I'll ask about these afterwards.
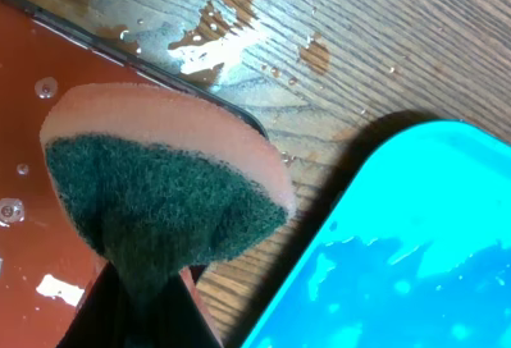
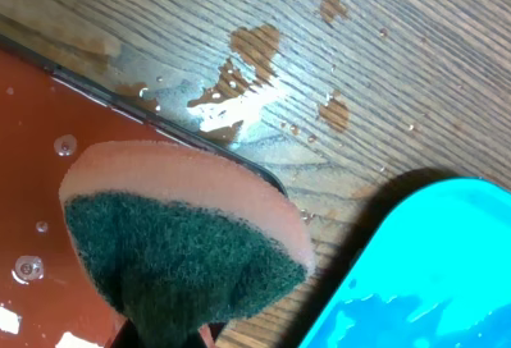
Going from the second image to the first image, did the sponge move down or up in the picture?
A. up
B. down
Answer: A
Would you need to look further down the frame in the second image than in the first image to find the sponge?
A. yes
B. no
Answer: A
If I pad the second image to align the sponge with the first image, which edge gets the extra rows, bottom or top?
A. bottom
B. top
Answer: A
